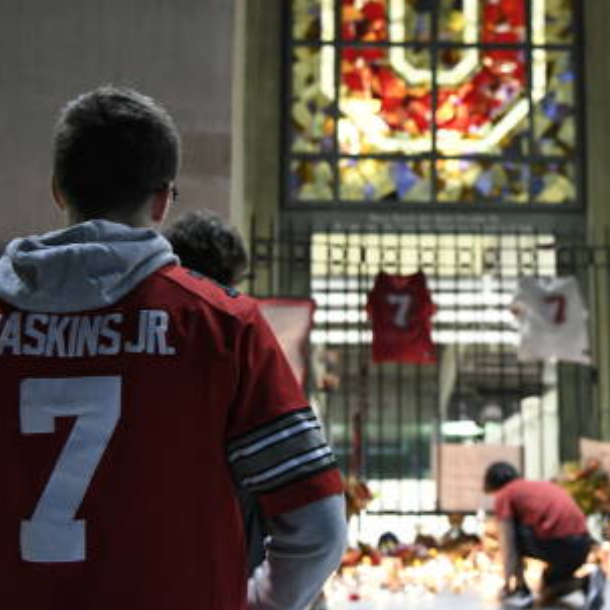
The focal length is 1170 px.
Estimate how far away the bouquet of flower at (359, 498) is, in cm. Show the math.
Edge pixels: (353, 476), (353, 515)
Real size ~ 25.5 cm
Size in the image = 515 - 476 = 39 px
Depth = focal length * real size / size in the image = 1170 * 25.5 / 39 = 765.0 cm
